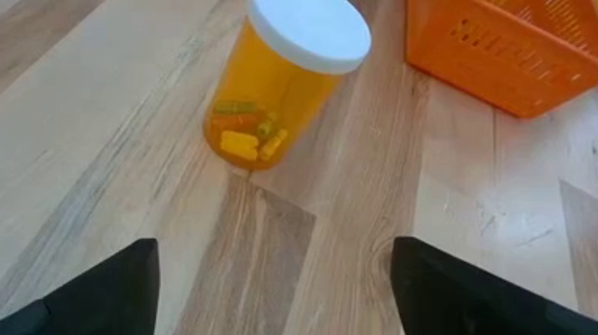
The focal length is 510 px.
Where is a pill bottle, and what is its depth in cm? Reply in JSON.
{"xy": [302, 45], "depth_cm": 16.0}
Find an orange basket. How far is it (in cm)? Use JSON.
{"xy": [528, 58], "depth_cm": 28.2}
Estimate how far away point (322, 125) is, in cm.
24.7
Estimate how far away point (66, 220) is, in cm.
17.0
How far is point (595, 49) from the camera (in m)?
0.290
